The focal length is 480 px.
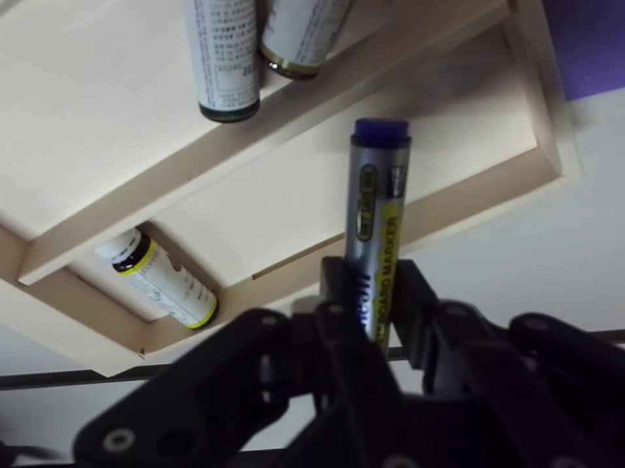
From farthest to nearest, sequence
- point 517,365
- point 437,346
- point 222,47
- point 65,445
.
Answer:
point 65,445 → point 222,47 → point 437,346 → point 517,365

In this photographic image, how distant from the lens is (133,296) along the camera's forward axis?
27.5cm

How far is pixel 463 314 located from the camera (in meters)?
0.13

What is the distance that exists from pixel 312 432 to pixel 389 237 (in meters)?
0.08

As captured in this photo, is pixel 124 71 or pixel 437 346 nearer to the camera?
pixel 437 346

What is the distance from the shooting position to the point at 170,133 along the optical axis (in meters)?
0.20

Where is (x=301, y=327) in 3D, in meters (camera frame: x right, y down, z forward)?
(-0.003, 0.025, 0.127)

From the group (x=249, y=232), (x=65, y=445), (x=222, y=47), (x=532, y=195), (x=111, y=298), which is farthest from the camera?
(x=65, y=445)

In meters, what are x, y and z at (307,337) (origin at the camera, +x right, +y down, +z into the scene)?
(-0.001, 0.027, 0.123)

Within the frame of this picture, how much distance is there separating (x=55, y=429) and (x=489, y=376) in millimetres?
426

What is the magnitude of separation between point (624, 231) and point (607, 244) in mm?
11

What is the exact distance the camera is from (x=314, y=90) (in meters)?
0.18

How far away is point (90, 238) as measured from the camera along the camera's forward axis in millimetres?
211

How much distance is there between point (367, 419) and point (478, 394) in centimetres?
2.7

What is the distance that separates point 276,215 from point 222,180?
0.03 m

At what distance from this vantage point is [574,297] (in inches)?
12.72

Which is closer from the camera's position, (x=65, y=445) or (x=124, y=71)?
(x=124, y=71)

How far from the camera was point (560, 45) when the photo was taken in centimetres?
19.5

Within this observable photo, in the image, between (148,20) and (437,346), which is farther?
(148,20)

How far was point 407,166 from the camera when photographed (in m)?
0.16

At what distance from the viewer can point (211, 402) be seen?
93 millimetres

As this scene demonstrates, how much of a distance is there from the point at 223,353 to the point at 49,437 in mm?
406

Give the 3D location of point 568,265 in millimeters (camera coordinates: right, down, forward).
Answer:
(154, 19, 298)
